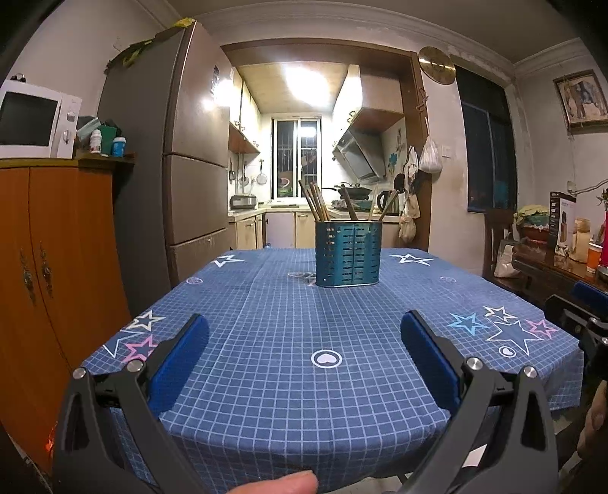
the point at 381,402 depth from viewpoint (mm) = 182
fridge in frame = Yep
